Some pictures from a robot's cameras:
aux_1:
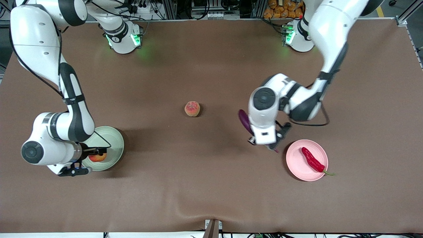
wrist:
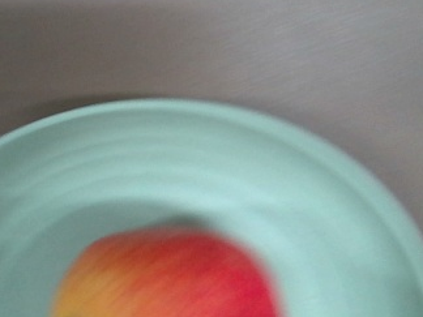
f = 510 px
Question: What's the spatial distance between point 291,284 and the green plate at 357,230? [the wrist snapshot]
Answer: About 3.5 cm.

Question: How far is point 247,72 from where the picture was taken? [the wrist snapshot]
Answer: About 19.4 cm.

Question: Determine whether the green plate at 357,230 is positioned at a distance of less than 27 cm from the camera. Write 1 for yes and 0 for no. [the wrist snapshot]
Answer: 1

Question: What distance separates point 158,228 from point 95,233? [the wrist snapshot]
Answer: About 2.5 cm.

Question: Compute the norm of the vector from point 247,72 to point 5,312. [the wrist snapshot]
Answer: About 13.7 cm.

